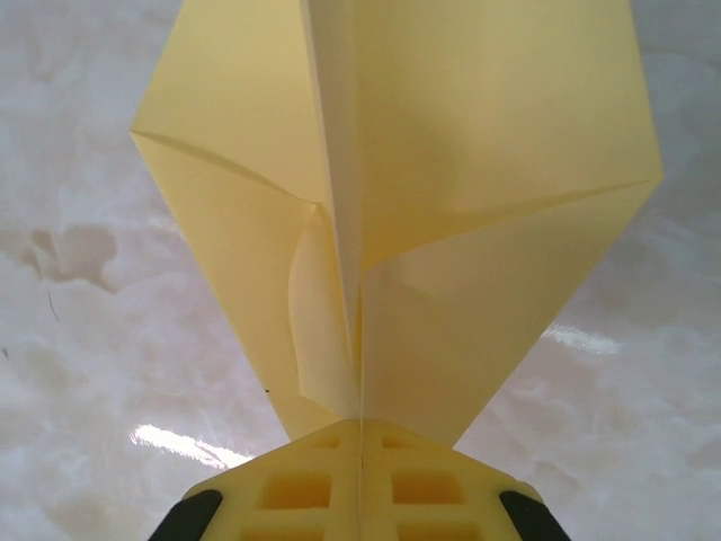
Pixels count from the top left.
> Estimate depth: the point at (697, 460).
6.7 inches
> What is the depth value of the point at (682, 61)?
6.5 inches
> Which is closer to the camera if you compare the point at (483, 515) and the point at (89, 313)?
the point at (483, 515)
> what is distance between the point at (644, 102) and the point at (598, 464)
5.5 inches
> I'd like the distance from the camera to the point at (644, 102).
6.4 inches
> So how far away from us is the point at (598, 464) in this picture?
6.8 inches
